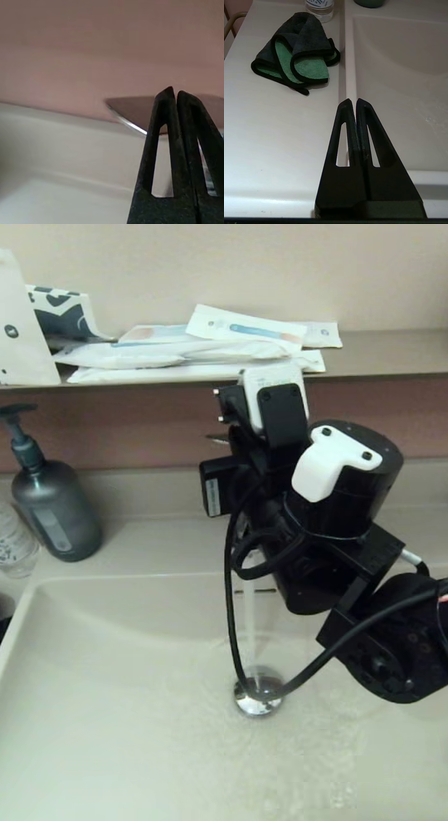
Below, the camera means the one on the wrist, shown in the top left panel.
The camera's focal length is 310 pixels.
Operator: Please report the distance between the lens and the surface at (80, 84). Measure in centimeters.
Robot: 27.8 cm
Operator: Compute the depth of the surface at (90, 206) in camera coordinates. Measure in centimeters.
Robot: 31.3 cm
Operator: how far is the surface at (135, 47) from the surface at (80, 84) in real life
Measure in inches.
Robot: 2.7 in
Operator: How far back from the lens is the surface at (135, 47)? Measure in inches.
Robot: 9.2 in
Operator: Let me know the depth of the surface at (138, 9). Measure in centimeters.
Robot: 21.4 cm
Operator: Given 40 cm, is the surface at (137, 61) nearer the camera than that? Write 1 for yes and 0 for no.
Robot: 1
